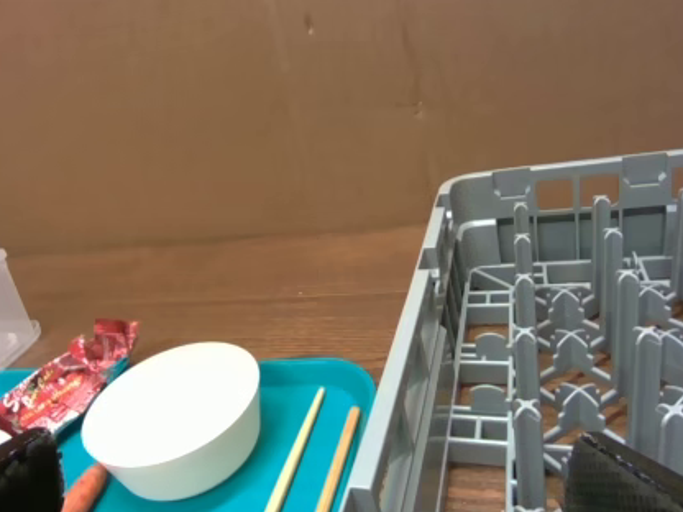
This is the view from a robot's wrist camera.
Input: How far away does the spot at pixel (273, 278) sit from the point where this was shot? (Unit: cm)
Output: 59.7 centimeters
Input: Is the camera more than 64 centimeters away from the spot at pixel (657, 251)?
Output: No
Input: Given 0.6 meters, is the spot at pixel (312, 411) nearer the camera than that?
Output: Yes
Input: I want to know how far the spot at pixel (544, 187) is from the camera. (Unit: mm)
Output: 441 millimeters
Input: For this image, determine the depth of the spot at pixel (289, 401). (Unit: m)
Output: 0.394 meters
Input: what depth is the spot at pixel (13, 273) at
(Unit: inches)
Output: 31.7 inches
